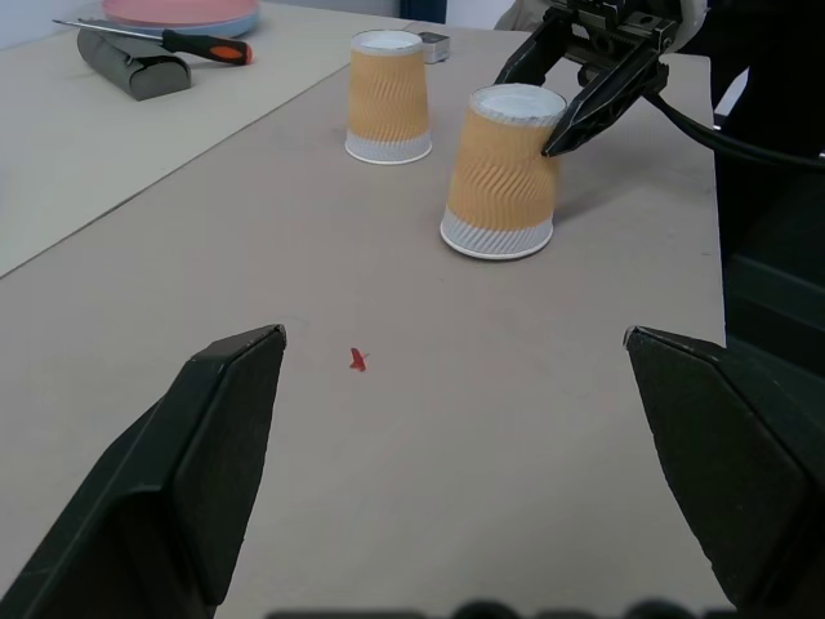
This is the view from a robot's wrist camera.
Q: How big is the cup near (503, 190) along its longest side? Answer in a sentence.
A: The true length of the cup near (503, 190), not its pixel size, is 101 mm.
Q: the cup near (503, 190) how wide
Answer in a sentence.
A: The estimated width of the cup near (503, 190) is 58 mm.
